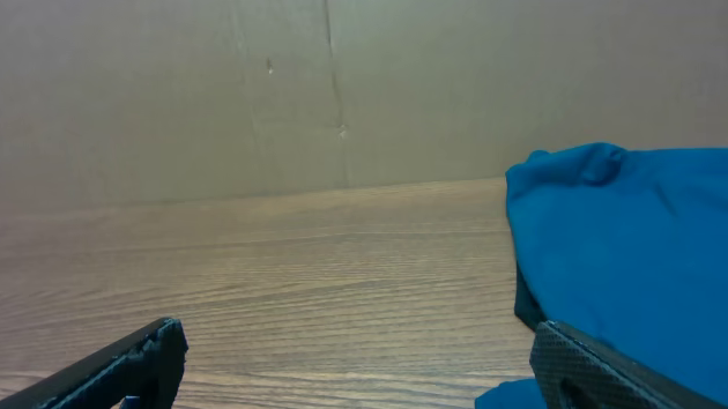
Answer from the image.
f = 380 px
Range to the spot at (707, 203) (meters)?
0.430 m.

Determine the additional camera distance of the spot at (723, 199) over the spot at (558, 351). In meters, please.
0.345 m.

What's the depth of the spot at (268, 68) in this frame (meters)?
0.580 m.

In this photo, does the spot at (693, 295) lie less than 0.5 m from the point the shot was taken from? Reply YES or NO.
YES.

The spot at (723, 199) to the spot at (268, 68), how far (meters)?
0.614 m.

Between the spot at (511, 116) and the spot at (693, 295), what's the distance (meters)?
0.338 m.

